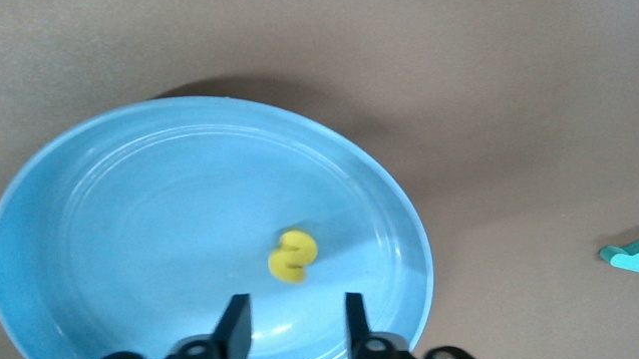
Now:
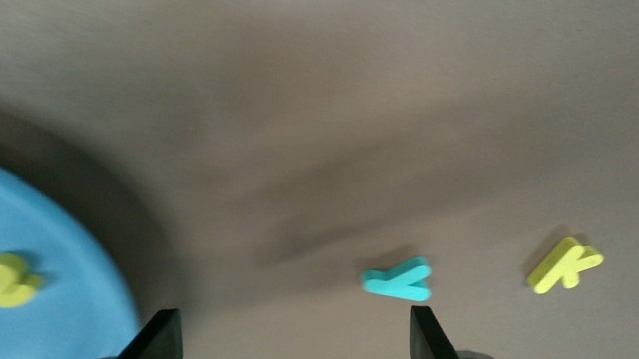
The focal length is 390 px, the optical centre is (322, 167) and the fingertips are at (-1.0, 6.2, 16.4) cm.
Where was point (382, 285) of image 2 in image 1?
[628, 260]
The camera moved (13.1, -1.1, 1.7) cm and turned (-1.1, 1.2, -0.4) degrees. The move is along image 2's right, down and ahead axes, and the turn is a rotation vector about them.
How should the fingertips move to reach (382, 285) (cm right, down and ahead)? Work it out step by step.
Same point in image 1: (628, 260)
Lens distortion: small
Corrected for the turn = (628, 260) rotated by (1.1, -1.2, 0.4) degrees = (613, 253)
Parallax in x = 613 - 382 = 231 px
Pixels from centre = 613 - 322 = 291 px
Depth = (focal length * move right - pixels from centre * move ahead) / parallax = (390 * 13.1 - 291 * 1.7) / 231 = (5109 - 494.7) / 231 = 4614.3 / 231 = 20.0 cm
Right of the camera = (x - centre x) * depth / focal length = (382 - 322) * 20.0 / 390 = 3.1 cm
Down from the camera = (y - centre y) * depth / focal length = (285 - 167) * 20.0 / 390 = 6.1 cm
From the fingertips = (right, down, depth) - fingertips = (3.1, 6.1, 20.0) - (-1.0, 6.2, 16.4) = (4.1, -0.1, 3.6) cm
Would closing now pinch that exact spot? no
